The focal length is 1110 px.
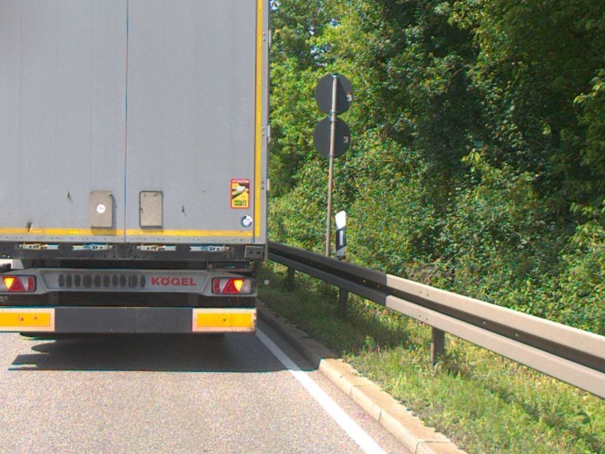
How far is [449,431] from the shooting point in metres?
7.13

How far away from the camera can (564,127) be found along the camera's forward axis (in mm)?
15015

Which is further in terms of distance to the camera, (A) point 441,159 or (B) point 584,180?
(A) point 441,159

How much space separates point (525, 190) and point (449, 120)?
314 centimetres

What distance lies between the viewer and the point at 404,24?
17368mm

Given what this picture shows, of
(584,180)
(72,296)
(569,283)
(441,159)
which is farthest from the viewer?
(441,159)

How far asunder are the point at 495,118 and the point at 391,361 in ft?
25.0

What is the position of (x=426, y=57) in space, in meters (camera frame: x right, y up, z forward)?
(1.83, 2.40, 16.75)

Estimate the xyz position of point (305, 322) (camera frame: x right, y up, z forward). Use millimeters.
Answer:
(26, -1050, 12857)

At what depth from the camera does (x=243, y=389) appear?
919 cm

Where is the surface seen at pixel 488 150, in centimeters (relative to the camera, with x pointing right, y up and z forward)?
(276, 110, 1691)

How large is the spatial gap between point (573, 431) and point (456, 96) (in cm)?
1087

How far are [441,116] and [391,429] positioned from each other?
1078 centimetres

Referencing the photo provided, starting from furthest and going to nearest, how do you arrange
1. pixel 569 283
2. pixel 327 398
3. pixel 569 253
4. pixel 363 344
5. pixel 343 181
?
pixel 343 181 > pixel 569 253 > pixel 569 283 > pixel 363 344 > pixel 327 398

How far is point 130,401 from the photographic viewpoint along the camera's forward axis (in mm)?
8384

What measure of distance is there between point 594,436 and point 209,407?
2730mm

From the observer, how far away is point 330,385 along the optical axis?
369 inches

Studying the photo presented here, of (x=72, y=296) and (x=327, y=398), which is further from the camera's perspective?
(x=72, y=296)

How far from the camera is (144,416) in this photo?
771 centimetres

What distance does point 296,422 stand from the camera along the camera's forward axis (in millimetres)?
7755

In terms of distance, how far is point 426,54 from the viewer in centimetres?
1680

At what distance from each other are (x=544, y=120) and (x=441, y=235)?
2.56 m

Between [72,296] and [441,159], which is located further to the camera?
[441,159]
